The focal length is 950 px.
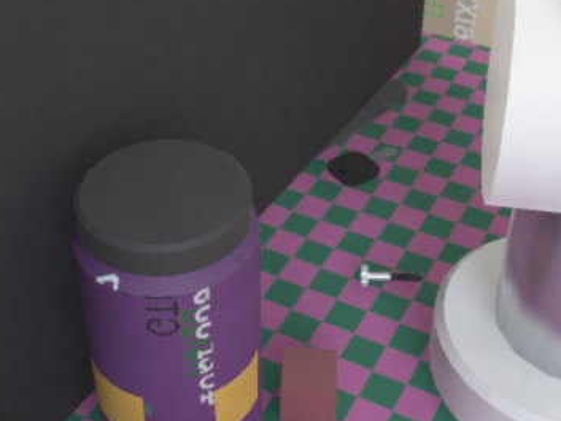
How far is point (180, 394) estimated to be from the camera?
368 millimetres

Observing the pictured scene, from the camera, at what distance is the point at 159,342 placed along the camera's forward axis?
1.145ft

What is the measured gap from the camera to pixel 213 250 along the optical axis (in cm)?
33.3

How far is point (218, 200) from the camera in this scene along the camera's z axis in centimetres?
34.3

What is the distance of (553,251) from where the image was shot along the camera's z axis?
1.277 feet

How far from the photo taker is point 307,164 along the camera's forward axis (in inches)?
23.36

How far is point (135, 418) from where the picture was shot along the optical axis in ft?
1.251

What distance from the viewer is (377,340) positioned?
48.8 centimetres

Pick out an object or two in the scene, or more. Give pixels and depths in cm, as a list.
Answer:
- bolt [386,277]: 51.2 cm
- jar [172,313]: 34.0 cm
- key [358,166]: 59.3 cm
